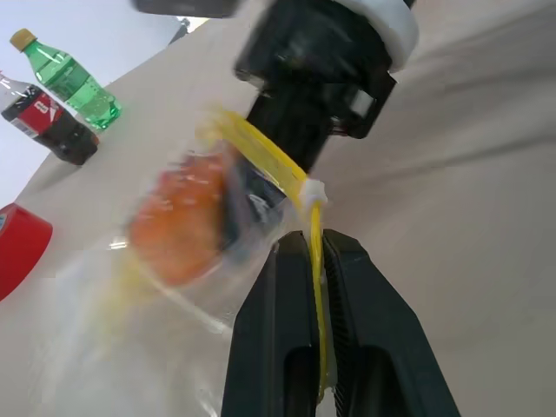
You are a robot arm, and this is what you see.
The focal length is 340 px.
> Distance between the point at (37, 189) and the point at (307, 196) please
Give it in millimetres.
My estimate is 614 mm.
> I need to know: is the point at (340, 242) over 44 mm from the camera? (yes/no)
yes
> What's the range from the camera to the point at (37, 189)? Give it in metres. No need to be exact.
Estimated at 0.56 m.
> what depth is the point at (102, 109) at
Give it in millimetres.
Estimated at 534 mm.
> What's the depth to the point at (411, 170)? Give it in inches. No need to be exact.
The point at (411, 170) sits about 7 in away.
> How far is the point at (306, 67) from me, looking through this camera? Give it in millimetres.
Depth: 133 mm.
